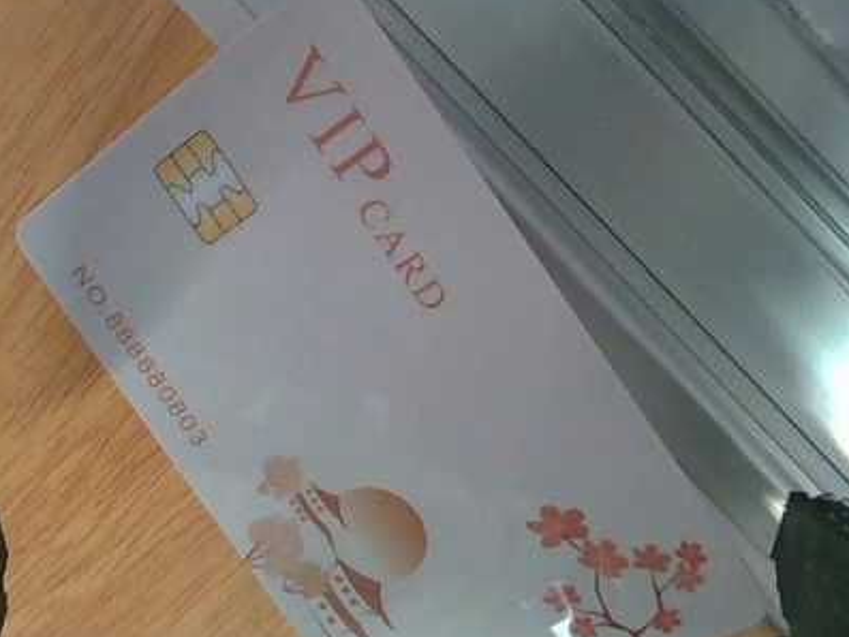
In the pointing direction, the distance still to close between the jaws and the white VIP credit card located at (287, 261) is 1.5 cm.
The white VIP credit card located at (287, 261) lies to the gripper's left.
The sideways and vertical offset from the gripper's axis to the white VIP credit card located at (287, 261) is 1.2 cm to the left and 2.8 cm up.
